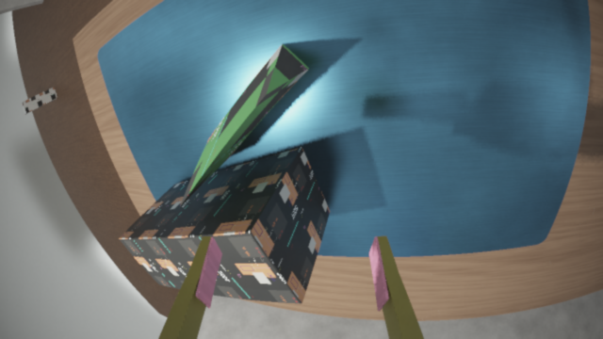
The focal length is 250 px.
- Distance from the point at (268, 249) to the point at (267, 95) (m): 0.10 m
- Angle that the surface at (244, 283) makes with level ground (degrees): 0 deg
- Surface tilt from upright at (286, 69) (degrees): 0 deg
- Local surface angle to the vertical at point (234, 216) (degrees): 0 deg
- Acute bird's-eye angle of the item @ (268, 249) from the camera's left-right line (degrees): 23 deg
